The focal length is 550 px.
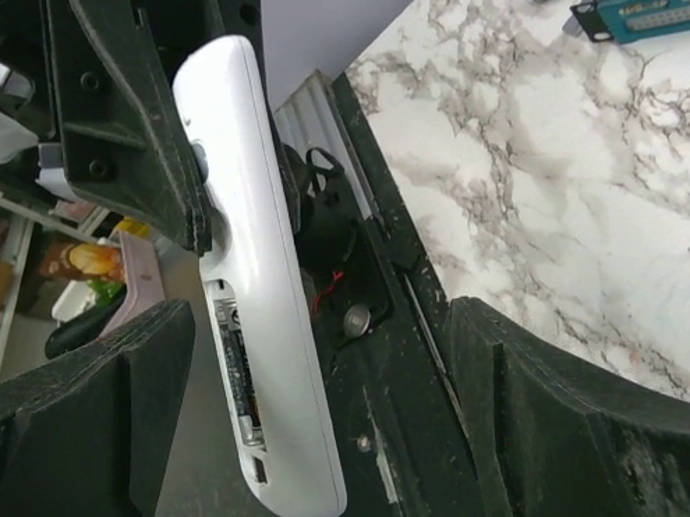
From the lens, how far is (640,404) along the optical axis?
7.3cm

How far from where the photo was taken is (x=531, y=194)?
15.87 inches

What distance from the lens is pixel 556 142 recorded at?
1.326ft

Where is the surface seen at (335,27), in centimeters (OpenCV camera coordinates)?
(-1.2, -28.6, 66.4)

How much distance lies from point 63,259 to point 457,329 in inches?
27.92

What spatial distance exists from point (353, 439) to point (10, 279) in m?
2.235

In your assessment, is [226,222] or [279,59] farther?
[279,59]

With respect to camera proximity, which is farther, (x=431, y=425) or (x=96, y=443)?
(x=431, y=425)

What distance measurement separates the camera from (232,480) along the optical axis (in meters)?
0.510

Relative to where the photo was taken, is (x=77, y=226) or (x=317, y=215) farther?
(x=77, y=226)

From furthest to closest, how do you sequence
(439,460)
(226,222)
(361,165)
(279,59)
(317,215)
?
(279,59) > (361,165) > (317,215) > (439,460) > (226,222)

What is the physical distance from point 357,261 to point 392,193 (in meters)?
0.076

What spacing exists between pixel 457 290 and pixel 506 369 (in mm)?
327

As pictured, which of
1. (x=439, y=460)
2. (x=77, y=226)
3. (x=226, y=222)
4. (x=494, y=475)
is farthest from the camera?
(x=77, y=226)

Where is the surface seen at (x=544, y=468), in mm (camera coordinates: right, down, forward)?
(29, 30, 80)

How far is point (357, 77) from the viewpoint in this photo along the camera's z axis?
633 mm

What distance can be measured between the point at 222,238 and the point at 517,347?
84 mm

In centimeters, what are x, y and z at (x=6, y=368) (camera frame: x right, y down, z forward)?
(-131.0, 42.6, 210.8)

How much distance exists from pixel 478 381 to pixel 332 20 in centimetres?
62.9

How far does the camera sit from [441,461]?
1.232 ft

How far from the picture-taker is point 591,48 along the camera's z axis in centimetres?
41.4

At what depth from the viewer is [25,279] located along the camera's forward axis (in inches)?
92.52

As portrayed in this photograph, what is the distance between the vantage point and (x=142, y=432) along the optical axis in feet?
0.355
